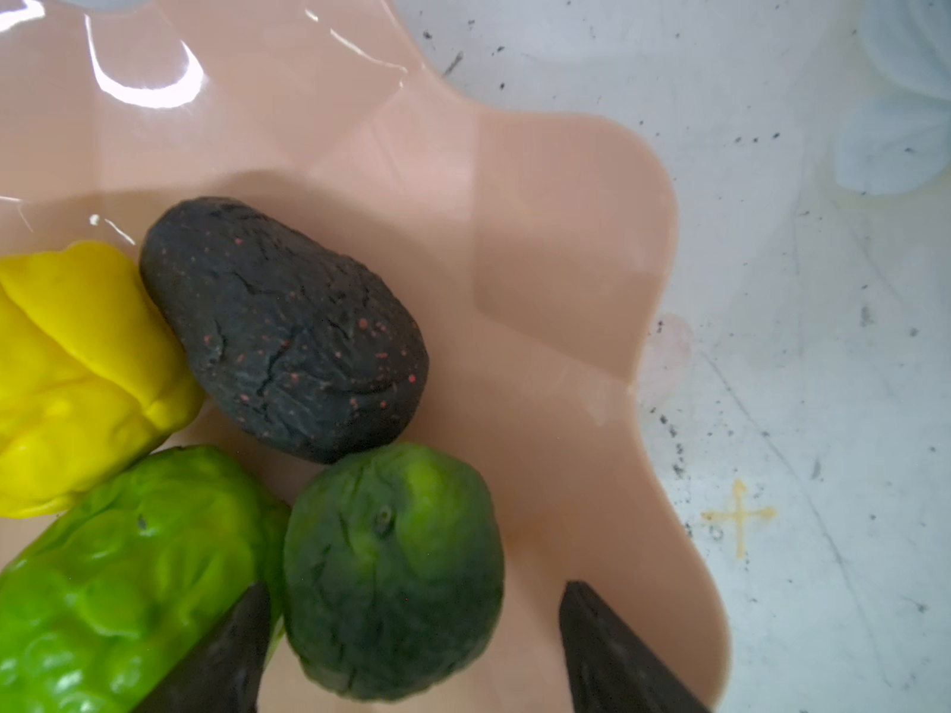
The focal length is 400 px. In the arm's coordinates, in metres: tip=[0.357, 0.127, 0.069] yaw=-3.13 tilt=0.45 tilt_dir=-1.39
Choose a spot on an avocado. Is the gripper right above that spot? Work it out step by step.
Avocado: at (283, 332)
Going straight down, the gripper lands at: (412, 606)
Offset right in the picture: about -0.031 m
Offset up in the picture: about 0.060 m
Picture right, in the arm's axes = (cos(yaw), sin(yaw)) = (cos(-3.13), sin(-3.13)) = (-1.000, -0.012)
Picture up, in the arm's axes = (-sin(yaw), cos(yaw)) = (0.012, -1.000)
Move = offset right * picture right + offset up * picture up = -0.031 * (-1.000, -0.012) + 0.060 * (0.012, -1.000) = (0.032, -0.060) m
Target = tip + move = (0.357, 0.127) + (0.032, -0.060) = (0.389, 0.067) m
Distance to move = sqrt(0.032^2 + (-0.060)^2) = 0.068 m
Lined up (within 0.02 m)? 0.068 >= 0.02, so no
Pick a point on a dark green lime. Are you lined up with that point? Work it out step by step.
Dark green lime: at (391, 567)
Going straight down, the gripper lands at: (412, 606)
Offset right in the picture: about -0.003 m
Offset up in the picture: about 0.016 m
Picture right, in the arm's axes = (cos(yaw), sin(yaw)) = (cos(-3.13), sin(-3.13)) = (-1.000, -0.012)
Picture up, in the arm's axes = (-sin(yaw), cos(yaw)) = (0.012, -1.000)
Move = offset right * picture right + offset up * picture up = -0.003 * (-1.000, -0.012) + 0.016 * (0.012, -1.000) = (0.003, -0.016) m
Target = tip + move = (0.357, 0.127) + (0.003, -0.016) = (0.360, 0.111) m
Distance to move = sqrt(0.003^2 + (-0.016)^2) = 0.016 m
Lined up (within 0.02 m)? 0.016 < 0.02, so yes
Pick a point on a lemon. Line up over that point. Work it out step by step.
Lemon: at (12, 375)
Going straight down, the gripper lands at: (412, 606)
Offset right in the picture: about -0.086 m
Offset up in the picture: about 0.051 m
Picture right, in the arm's axes = (cos(yaw), sin(yaw)) = (cos(-3.13), sin(-3.13)) = (-1.000, -0.012)
Picture up, in the arm's axes = (-sin(yaw), cos(yaw)) = (0.012, -1.000)
Move = offset right * picture right + offset up * picture up = -0.086 * (-1.000, -0.012) + 0.051 * (0.012, -1.000) = (0.087, -0.050) m
Target = tip + move = (0.357, 0.127) + (0.087, -0.050) = (0.444, 0.077) m
Distance to move = sqrt(0.087^2 + (-0.050)^2) = 0.100 m
Lined up before moving (within 0.02 m)? 0.100 >= 0.02, so no
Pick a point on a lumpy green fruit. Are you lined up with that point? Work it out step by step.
Lumpy green fruit: at (122, 579)
Going straight down, the gripper lands at: (412, 606)
Offset right in the picture: about -0.058 m
Offset up in the picture: about 0.012 m
Picture right, in the arm's axes = (cos(yaw), sin(yaw)) = (cos(-3.13), sin(-3.13)) = (-1.000, -0.012)
Picture up, in the arm's axes = (-sin(yaw), cos(yaw)) = (0.012, -1.000)
Move = offset right * picture right + offset up * picture up = -0.058 * (-1.000, -0.012) + 0.012 * (0.012, -1.000) = (0.058, -0.011) m
Target = tip + move = (0.357, 0.127) + (0.058, -0.011) = (0.415, 0.116) m
Distance to move = sqrt(0.058^2 + (-0.011)^2) = 0.059 m
Lined up (within 0.02 m)? 0.059 >= 0.02, so no
